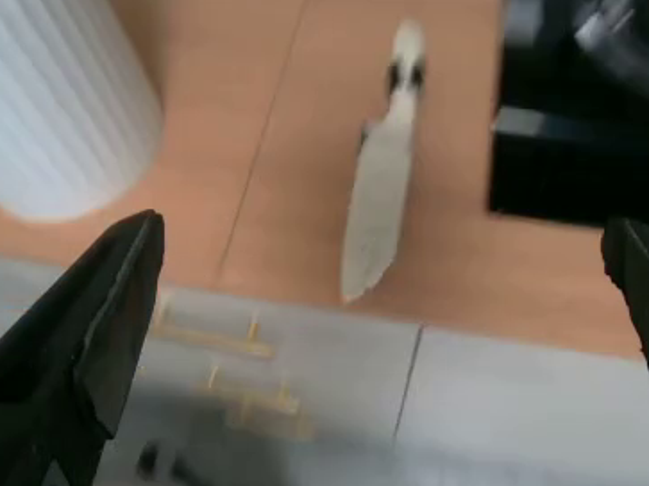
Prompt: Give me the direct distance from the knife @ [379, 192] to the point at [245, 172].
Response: 0.114 m

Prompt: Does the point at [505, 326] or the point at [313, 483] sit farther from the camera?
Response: the point at [313, 483]

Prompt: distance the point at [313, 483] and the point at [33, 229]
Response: 0.834 m

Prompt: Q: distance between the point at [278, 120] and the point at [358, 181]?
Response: 0.096 m

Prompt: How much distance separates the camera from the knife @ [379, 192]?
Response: 0.461 m

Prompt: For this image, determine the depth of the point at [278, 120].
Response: 0.510 m

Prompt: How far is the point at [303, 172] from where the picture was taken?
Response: 0.485 m

